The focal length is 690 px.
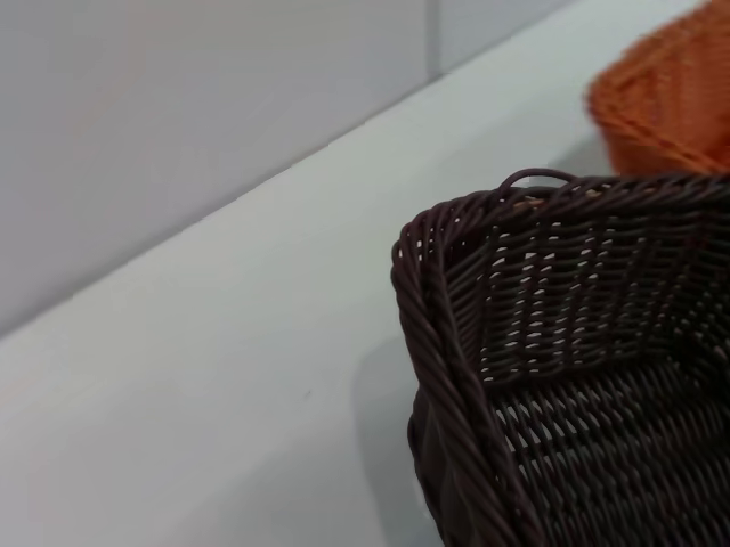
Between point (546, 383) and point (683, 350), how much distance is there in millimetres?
85

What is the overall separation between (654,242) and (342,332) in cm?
18.8

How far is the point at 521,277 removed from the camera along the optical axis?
36.3 centimetres

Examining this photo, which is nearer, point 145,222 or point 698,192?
point 698,192

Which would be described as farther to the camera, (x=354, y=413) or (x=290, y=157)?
(x=290, y=157)

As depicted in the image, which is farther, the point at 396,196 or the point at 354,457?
the point at 396,196

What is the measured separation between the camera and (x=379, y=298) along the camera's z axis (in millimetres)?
457

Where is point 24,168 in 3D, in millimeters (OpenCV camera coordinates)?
(-198, -65, 418)

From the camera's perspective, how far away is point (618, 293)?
0.390 meters

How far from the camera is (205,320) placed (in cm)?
45.6

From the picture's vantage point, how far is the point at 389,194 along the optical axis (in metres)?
0.520

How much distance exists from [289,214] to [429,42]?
0.634 ft

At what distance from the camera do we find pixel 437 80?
1.996 feet

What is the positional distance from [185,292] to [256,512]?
0.557 feet

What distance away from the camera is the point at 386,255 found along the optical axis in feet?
1.577

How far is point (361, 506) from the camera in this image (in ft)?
1.197

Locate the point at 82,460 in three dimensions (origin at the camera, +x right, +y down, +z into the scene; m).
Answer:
(-0.155, 0.105, 0.397)

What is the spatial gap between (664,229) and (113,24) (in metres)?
0.324

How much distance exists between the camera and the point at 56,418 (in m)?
0.418

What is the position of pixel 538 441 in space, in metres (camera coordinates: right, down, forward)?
(0.102, 0.093, 0.392)

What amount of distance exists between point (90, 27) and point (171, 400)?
0.219 m
